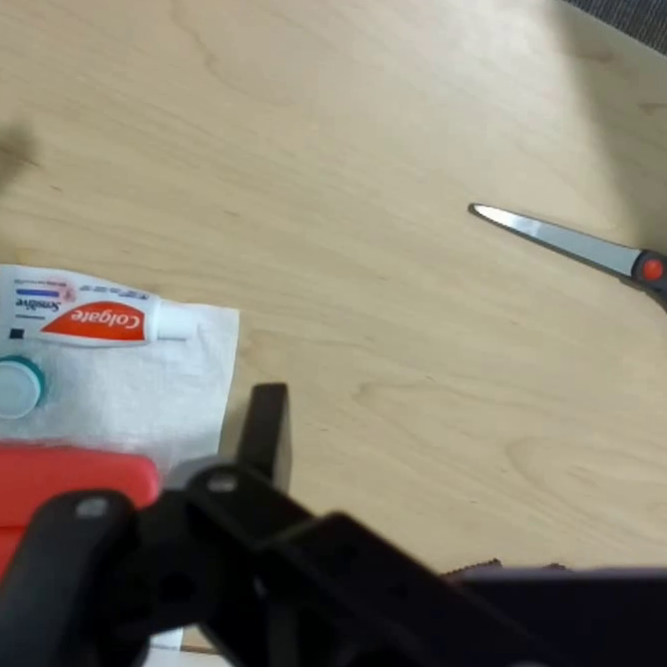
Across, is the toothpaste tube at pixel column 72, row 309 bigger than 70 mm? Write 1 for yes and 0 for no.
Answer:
0
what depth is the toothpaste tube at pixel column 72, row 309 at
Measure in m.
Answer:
Its depth is about 0.372 m.
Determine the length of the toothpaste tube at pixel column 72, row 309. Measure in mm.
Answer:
It measures roughly 96 mm.
